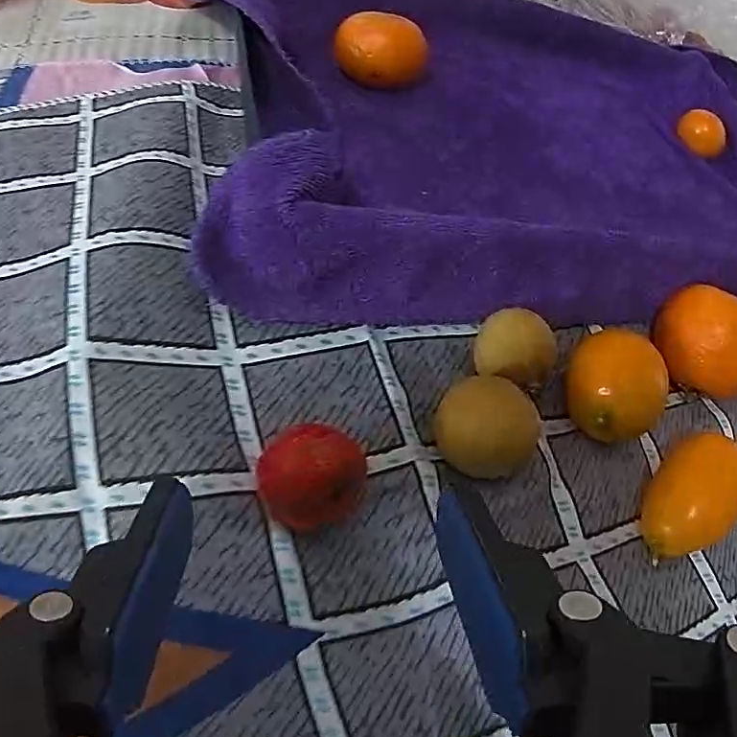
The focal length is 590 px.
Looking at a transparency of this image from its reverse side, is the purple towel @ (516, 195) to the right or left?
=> left
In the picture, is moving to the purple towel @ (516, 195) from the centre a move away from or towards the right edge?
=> towards
